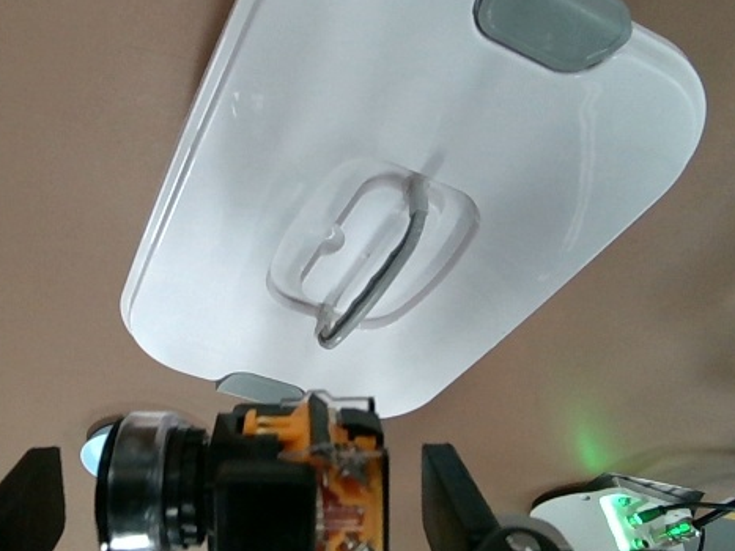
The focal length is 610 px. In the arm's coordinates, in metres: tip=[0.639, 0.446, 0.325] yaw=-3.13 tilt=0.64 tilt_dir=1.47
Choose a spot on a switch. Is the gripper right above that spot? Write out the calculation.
Switch: pixel (295, 487)
Where the gripper would land: (241, 457)
Offset right in the image ≈ 0.014 m
Offset up in the image ≈ 0.001 m
Image right, in the arm's axes = (cos(yaw), sin(yaw)) = (cos(-3.13), sin(-3.13)) = (-1.000, -0.012)
Image up, in the arm's axes = (-sin(yaw), cos(yaw)) = (0.012, -1.000)
Move = offset right × image right + offset up × image up = 0.014 × (-1.000, -0.012) + 0.001 × (0.012, -1.000) = (-0.014, -0.001) m
Goal = tip + move = (0.639, 0.446) + (-0.014, -0.001) = (0.625, 0.445) m
Distance to move = √((-0.014)² + (-0.001)²) = 0.014 m
Lined up (within 0.02 m)? 0.014 < 0.02, so yes
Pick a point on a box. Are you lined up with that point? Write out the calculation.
Box: pixel (405, 139)
Where the gripper would land: (241, 457)
Offset right in the image ≈ 0.059 m
Offset up in the image ≈ -0.011 m (as if seen from straight overhead; perspective puts the point's pixel above the landing spot)
Image right, in the arm's axes = (cos(yaw), sin(yaw)) = (cos(-3.13), sin(-3.13)) = (-1.000, -0.012)
Image up, in the arm's axes = (-sin(yaw), cos(yaw)) = (0.012, -1.000)
Move = offset right × image right + offset up × image up = 0.059 × (-1.000, -0.012) + (-0.011) × (0.012, -1.000) = (-0.059, 0.010) m
Goal = tip + move = (0.639, 0.446) + (-0.059, 0.010) = (0.580, 0.456) m
Distance to move = √((-0.059)² + 0.010²) = 0.060 m
Lined up (within 0.02 m)? 0.060 ≥ 0.02, so no
